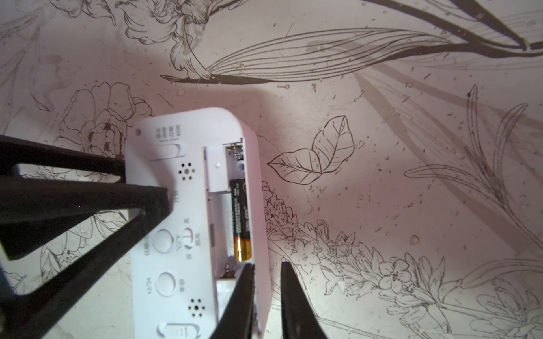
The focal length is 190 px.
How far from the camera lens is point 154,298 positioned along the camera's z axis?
10.8cm

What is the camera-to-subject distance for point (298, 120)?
0.480 ft

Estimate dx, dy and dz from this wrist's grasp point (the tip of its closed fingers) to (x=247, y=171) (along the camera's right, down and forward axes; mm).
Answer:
(-11, -48, 9)

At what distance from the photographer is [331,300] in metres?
0.14

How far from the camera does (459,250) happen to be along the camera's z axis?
0.13 metres

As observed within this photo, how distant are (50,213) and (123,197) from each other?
0.02 meters

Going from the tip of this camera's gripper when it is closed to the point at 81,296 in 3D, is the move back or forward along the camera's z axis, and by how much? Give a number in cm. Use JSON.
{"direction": "back", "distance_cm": 1.7}

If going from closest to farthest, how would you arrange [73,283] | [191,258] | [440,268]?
[73,283] < [191,258] < [440,268]

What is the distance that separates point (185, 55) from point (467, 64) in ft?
0.69

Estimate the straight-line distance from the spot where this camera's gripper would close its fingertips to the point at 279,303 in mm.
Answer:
68

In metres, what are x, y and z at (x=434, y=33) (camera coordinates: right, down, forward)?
(0.118, -0.087, 0.134)

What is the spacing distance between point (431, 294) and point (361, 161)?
95mm

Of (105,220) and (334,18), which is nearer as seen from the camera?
(334,18)

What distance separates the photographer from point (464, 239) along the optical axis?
127 millimetres

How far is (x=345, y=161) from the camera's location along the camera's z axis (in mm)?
140

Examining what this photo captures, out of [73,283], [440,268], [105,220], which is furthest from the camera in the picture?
[105,220]

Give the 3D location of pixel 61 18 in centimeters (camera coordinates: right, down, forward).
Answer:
(-19.9, -13.4, 18.4)

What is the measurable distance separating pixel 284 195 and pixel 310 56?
0.333 ft

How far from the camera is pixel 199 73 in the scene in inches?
6.31

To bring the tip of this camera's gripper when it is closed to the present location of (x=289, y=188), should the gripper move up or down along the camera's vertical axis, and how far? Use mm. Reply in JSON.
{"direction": "up", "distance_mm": 35}

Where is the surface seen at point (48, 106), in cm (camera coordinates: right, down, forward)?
(-21.0, -5.3, 18.3)

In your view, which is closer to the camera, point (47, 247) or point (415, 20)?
point (415, 20)

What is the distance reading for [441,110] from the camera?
132 mm

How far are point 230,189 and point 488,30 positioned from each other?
0.652ft

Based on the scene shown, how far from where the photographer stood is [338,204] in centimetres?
14.0

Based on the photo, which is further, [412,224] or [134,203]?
[412,224]

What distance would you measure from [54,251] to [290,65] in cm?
26.1
